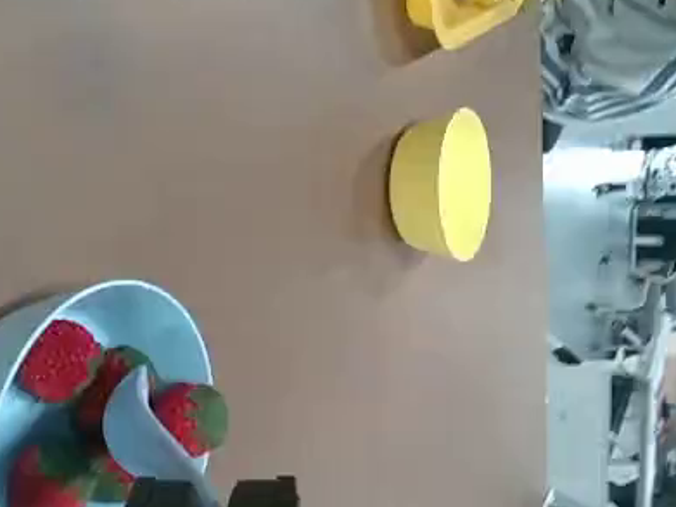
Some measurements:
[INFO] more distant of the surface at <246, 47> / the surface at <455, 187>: surface at <455, 187>
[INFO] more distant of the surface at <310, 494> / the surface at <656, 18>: surface at <656, 18>
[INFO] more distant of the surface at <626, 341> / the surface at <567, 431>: surface at <626, 341>
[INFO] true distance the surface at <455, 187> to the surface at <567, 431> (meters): 2.481
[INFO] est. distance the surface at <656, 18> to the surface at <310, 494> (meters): 1.076
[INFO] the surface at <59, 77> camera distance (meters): 0.267
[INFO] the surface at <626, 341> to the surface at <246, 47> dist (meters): 5.999
